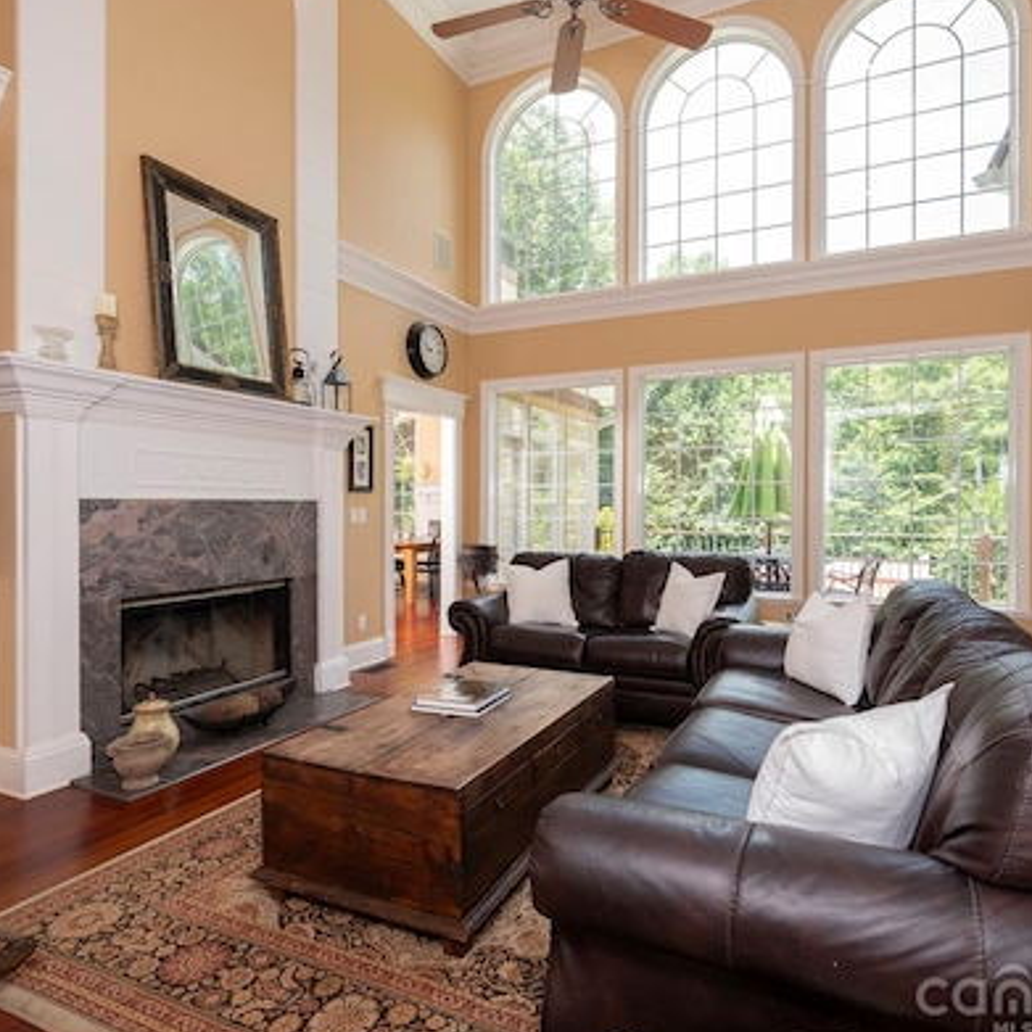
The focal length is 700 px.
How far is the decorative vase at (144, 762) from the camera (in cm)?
299.6
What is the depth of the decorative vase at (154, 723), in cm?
313.1
